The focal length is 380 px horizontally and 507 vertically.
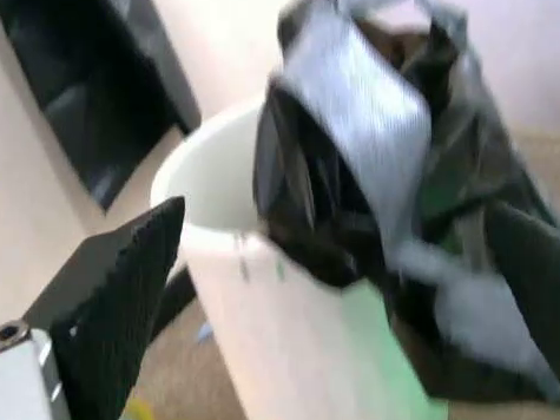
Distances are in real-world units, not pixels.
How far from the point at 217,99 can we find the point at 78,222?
26.1cm

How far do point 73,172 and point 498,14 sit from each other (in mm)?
767

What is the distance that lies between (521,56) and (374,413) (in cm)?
69.3

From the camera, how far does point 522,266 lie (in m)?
0.100

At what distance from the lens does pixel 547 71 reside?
0.699m

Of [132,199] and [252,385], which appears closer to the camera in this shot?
[252,385]

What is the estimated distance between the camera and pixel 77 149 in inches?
17.82

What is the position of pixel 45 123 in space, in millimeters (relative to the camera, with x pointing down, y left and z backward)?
(-79, 285, -483)

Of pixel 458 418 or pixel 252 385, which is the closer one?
pixel 252 385

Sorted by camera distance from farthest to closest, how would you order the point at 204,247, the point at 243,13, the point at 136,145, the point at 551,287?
the point at 243,13 → the point at 136,145 → the point at 204,247 → the point at 551,287

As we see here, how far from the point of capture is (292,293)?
0.227 meters

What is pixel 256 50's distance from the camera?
708 millimetres

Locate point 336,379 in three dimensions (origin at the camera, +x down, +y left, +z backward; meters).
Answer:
(0.085, -0.039, -0.255)

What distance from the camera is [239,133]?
40.7cm

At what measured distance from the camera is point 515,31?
71.1 centimetres

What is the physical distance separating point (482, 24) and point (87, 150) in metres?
0.731

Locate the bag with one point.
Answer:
(387, 150)

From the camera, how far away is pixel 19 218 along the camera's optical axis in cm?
46.9
